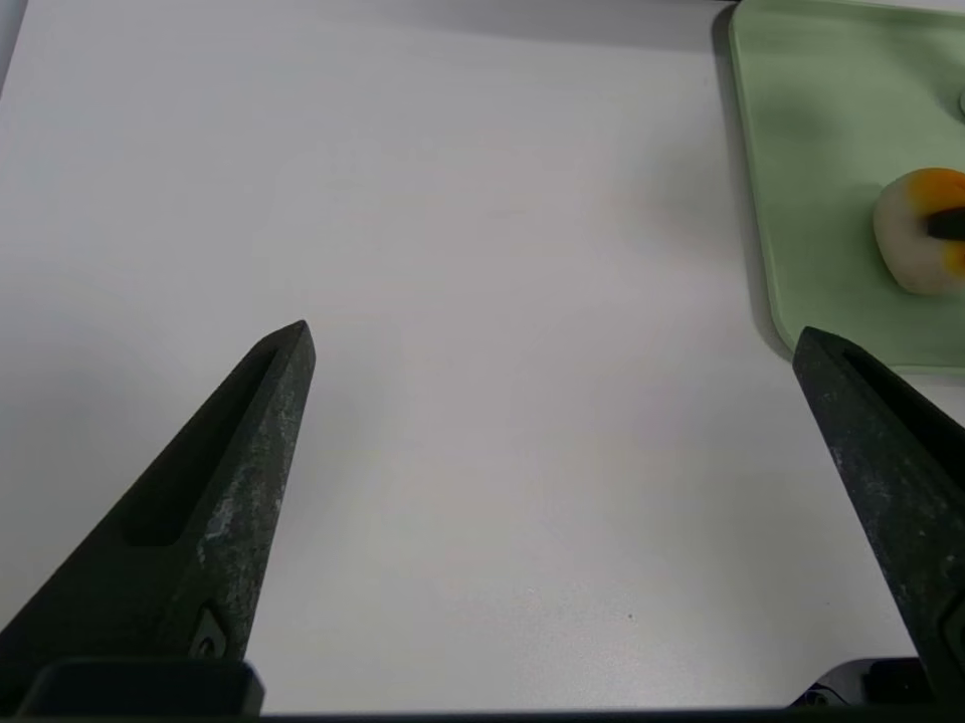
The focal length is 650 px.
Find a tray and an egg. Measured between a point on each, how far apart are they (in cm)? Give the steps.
Tray: pixel (832, 121), depth ≈ 41.6 cm
Egg: pixel (913, 252), depth ≈ 35.4 cm
Difference in the image plane ≈ 9.7 cm
Depth difference = 41.6 - 35.4 = 6.2 cm
Total distance = √(difference in the image plane² + depth difference²) = √(9.7² + 6.2²) = 11.5 cm
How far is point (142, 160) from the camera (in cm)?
34.8
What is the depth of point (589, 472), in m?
0.322
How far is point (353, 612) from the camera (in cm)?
28.8
